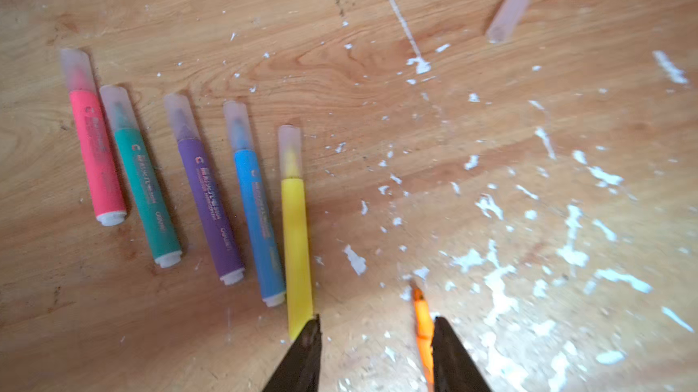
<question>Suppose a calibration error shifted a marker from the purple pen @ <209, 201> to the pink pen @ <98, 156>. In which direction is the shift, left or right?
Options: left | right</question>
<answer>left</answer>
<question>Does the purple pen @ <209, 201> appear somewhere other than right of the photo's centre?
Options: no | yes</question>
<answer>yes</answer>
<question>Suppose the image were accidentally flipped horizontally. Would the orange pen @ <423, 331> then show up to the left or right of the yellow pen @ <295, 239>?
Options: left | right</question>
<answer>left</answer>
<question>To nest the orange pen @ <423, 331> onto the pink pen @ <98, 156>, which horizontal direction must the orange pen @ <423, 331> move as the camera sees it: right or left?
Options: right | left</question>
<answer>left</answer>
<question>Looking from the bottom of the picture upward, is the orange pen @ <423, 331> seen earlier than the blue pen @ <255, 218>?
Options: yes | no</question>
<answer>yes</answer>
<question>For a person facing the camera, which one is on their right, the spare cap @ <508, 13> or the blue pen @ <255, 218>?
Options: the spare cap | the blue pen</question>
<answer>the blue pen</answer>
